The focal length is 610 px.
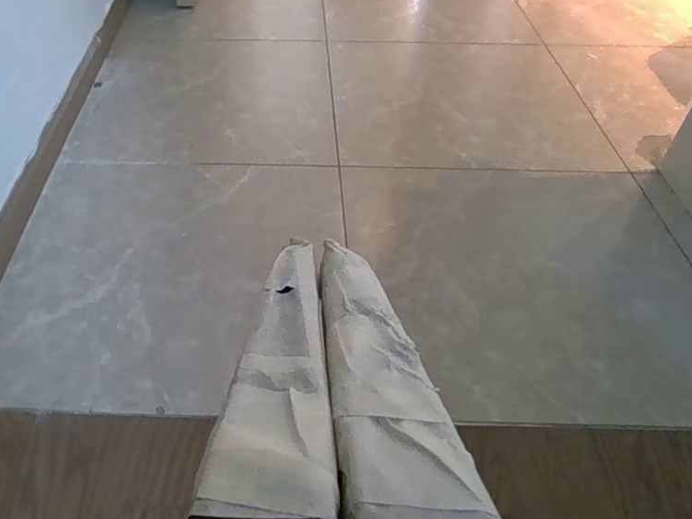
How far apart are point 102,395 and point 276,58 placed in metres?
1.137

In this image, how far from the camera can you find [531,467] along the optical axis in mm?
849

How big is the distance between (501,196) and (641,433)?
0.549 meters

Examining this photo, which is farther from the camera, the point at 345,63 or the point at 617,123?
the point at 345,63

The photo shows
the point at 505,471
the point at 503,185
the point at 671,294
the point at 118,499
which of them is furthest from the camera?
the point at 503,185

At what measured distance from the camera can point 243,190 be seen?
1231mm

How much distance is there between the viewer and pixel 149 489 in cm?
74.7

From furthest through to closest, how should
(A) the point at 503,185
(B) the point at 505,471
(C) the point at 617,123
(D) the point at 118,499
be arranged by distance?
(C) the point at 617,123 → (A) the point at 503,185 → (B) the point at 505,471 → (D) the point at 118,499

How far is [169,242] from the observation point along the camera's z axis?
3.594ft

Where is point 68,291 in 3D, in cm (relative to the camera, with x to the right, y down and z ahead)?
(-47.9, 5.4, 98.1)

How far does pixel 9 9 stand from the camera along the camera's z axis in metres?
1.047

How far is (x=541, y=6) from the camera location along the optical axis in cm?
208.0

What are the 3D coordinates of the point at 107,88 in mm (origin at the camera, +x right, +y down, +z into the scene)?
(-611, -437, 1491)

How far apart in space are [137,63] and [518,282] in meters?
1.151

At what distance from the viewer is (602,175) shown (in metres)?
1.386

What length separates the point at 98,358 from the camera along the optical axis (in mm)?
886

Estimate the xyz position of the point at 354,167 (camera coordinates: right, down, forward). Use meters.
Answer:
(0.011, -0.196, 1.326)

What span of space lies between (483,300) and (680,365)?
307 mm

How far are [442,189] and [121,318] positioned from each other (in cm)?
70.3

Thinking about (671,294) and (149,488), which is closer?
(149,488)

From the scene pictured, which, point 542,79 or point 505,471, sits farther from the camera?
point 542,79

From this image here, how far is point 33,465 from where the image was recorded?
74.6 centimetres

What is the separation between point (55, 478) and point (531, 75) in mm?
1515
